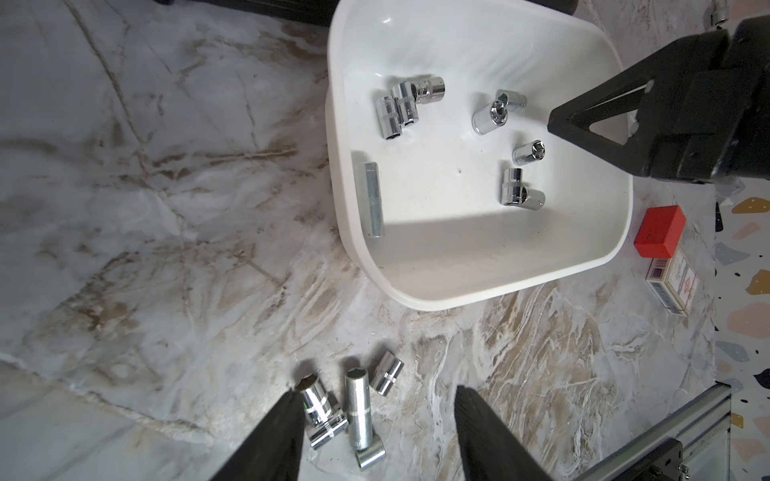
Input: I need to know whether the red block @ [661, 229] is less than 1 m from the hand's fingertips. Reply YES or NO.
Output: YES
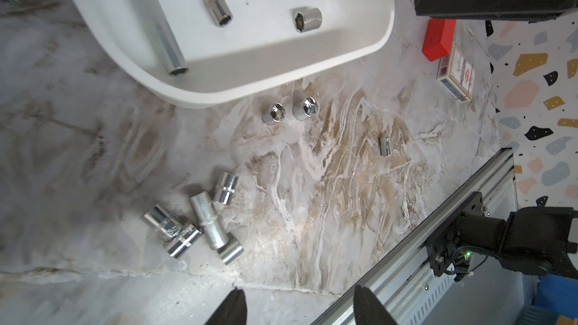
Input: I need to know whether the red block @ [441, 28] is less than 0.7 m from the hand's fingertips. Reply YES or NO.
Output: YES
